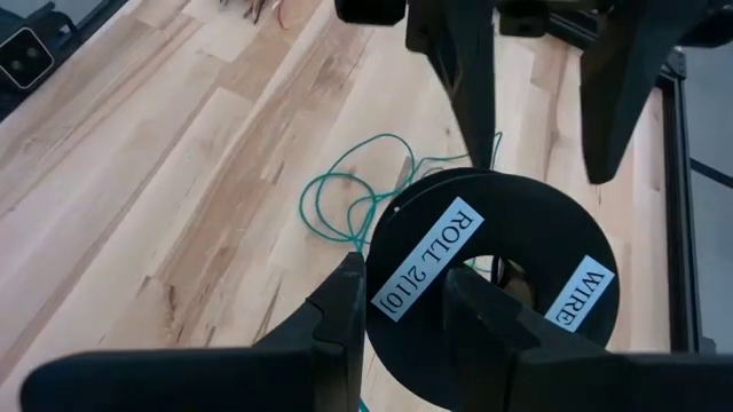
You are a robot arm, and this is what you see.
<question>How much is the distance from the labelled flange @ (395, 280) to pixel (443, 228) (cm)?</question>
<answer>1.9</answer>
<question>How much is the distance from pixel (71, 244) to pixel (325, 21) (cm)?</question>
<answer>37.6</answer>
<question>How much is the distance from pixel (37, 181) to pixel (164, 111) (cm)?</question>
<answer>12.5</answer>
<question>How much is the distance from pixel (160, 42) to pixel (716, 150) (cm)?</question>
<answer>238.7</answer>
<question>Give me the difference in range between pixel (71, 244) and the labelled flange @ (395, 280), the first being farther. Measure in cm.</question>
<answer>21.4</answer>
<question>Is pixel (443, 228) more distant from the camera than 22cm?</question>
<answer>no</answer>
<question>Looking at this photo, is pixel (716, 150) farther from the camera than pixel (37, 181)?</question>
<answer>yes</answer>
